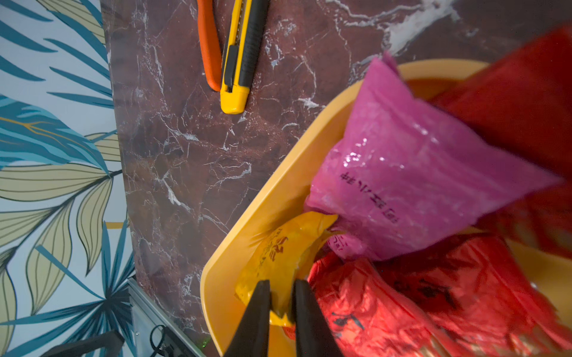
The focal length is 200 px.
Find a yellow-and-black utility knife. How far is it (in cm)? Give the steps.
Location: (241, 51)
Edge pixels: (223, 51), (257, 58)
Span in pixels = √((257 − 223)² + (58 − 51)²) = 35 px
Actual span ≈ 3.4 cm
Depth = focal length × actual span ÷ span in pixels = 200 × 3.4 ÷ 35 = 19.4 cm
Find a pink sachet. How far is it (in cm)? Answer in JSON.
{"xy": [412, 176], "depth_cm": 6.7}
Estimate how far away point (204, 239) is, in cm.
29.3
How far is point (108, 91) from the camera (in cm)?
48.0
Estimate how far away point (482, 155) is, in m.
0.052
